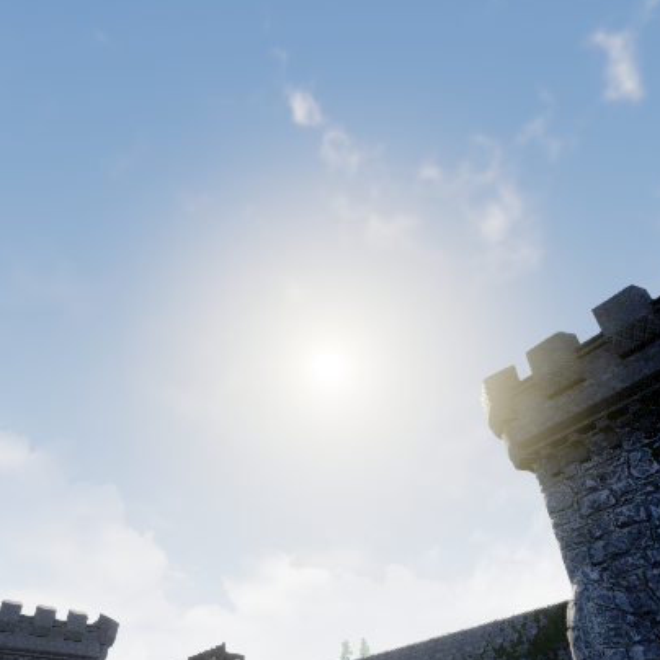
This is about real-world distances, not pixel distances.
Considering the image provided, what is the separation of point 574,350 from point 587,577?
678 cm

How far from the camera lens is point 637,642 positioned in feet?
42.4

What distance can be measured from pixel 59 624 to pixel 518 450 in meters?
41.0

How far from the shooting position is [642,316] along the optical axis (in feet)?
50.5

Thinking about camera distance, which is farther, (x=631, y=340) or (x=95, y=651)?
(x=95, y=651)

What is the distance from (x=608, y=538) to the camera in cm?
1471

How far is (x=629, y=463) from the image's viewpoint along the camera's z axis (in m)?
15.0

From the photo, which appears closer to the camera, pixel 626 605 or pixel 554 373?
pixel 626 605

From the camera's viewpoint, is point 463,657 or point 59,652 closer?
point 463,657

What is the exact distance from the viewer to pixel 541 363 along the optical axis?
57.7ft

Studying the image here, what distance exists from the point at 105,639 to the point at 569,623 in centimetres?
4061

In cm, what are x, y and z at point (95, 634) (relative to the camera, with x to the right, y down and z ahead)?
(-1911, 2478, 4187)

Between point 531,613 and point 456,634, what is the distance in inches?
138

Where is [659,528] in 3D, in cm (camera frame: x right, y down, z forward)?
(846, 513, 1381)

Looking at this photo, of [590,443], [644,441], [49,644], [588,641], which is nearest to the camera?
[588,641]

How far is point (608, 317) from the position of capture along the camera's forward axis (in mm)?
16236

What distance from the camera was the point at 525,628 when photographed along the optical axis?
18.3m

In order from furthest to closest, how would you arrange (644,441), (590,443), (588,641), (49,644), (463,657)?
1. (49,644)
2. (463,657)
3. (590,443)
4. (644,441)
5. (588,641)

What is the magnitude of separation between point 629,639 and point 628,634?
11cm

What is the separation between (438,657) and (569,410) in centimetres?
1145

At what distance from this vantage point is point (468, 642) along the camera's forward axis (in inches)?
780

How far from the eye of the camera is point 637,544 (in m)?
14.1

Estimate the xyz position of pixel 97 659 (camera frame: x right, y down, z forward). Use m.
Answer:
(-18.60, 26.23, 41.05)
